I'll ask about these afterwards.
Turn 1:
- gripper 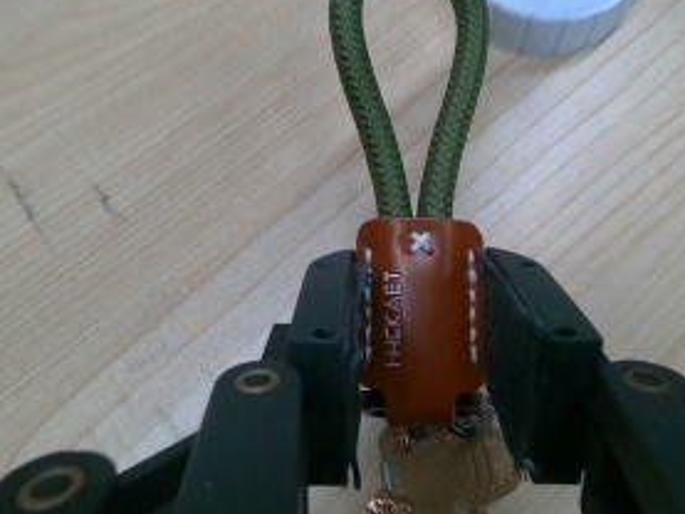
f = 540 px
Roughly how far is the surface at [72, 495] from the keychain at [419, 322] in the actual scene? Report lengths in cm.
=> They're about 5.7 centimetres apart.
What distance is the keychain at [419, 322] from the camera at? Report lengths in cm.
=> About 9.4 centimetres from the camera.
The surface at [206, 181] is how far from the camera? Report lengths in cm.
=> Approximately 16.6 centimetres.
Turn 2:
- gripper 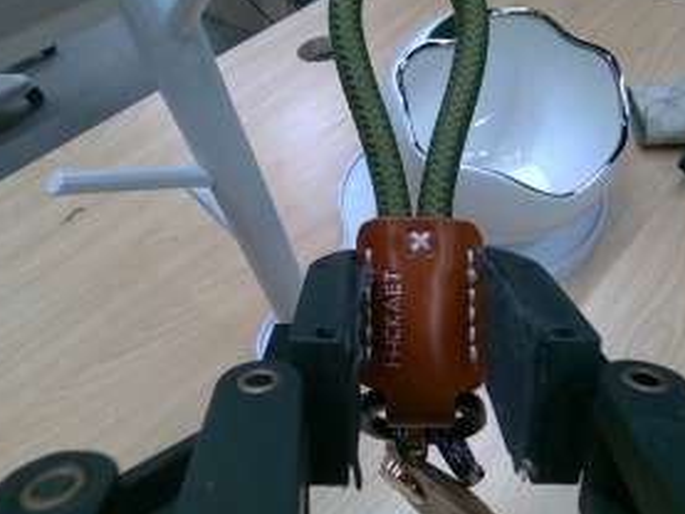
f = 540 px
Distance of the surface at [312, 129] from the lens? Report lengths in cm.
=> I'd say 43.4 centimetres.
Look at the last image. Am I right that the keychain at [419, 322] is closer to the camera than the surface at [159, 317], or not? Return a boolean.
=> true
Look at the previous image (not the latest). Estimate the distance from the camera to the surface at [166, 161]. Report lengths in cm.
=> Roughly 16.8 centimetres from the viewpoint.
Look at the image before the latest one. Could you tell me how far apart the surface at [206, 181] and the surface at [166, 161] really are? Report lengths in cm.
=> 1.5 centimetres or so.
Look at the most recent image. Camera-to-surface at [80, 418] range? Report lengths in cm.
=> The depth is 29.7 centimetres.
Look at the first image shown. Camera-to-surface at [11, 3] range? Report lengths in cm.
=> I'd say 18.8 centimetres.
